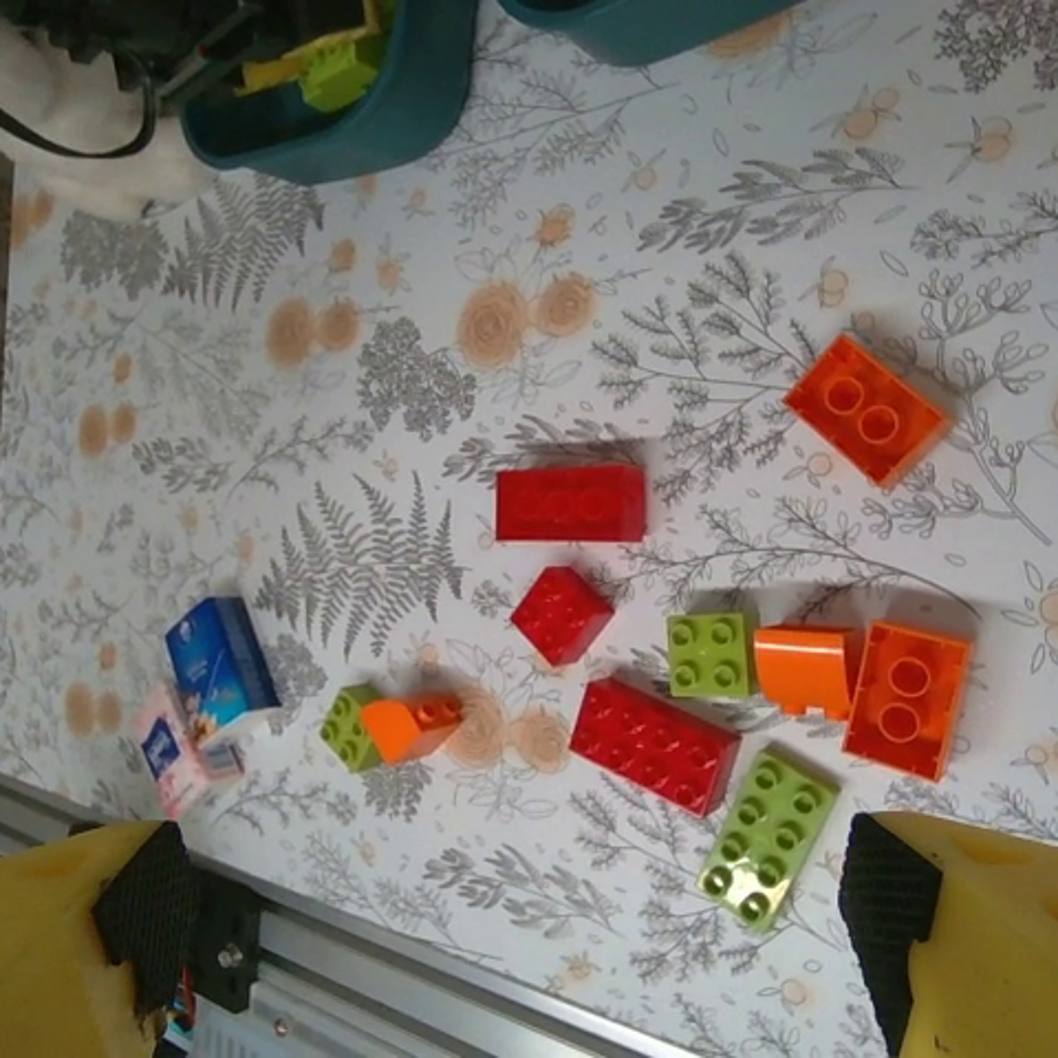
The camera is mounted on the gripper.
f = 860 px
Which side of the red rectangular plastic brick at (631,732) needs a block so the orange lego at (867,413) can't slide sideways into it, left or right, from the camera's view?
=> right
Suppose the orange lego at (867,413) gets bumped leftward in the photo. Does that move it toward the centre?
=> yes
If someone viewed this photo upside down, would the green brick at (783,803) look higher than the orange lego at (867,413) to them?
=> yes
